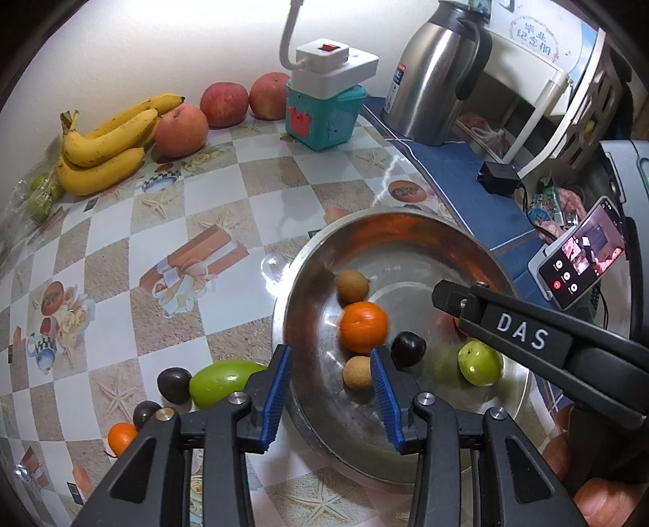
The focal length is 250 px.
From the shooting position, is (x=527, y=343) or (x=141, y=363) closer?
(x=527, y=343)

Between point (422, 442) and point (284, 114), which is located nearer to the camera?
point (422, 442)

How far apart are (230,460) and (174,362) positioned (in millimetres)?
145

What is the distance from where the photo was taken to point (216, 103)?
0.246 m

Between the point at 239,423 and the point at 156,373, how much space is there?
13.7 centimetres

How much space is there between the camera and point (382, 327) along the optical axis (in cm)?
16.8

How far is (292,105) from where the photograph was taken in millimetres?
244

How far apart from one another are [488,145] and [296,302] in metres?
0.552

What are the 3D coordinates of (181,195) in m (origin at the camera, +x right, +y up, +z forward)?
(-0.158, 0.096, 0.220)

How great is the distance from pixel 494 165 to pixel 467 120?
0.769ft

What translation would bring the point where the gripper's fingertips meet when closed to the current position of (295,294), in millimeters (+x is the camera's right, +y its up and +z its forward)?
(-22, 28, 38)

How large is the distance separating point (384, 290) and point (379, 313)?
0.156 feet

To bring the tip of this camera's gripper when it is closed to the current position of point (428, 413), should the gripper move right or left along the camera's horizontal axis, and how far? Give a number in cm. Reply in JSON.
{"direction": "right", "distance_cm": 3.2}

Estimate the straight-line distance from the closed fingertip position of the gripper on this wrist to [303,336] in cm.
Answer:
4.5

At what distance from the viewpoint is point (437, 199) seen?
27.8 centimetres

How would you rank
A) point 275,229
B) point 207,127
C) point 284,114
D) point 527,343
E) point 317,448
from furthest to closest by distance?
1. point 284,114
2. point 207,127
3. point 275,229
4. point 317,448
5. point 527,343

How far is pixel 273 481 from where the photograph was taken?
134mm

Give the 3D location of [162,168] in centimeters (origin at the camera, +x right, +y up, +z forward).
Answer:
(-21.0, 14.9, 23.7)

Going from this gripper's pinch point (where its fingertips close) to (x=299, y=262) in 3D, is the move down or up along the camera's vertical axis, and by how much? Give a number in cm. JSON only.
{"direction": "up", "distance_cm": 5.1}

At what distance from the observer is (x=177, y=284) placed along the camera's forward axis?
18.3cm

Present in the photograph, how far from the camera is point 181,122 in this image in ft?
0.680

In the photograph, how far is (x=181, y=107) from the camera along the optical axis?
209mm

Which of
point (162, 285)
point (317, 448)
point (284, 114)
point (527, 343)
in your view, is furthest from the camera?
point (284, 114)

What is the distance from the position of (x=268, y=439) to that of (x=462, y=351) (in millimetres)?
175

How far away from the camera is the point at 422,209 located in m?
0.265

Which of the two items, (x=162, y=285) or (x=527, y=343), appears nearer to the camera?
(x=527, y=343)

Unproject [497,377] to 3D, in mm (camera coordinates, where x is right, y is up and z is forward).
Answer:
(141, -77, 163)
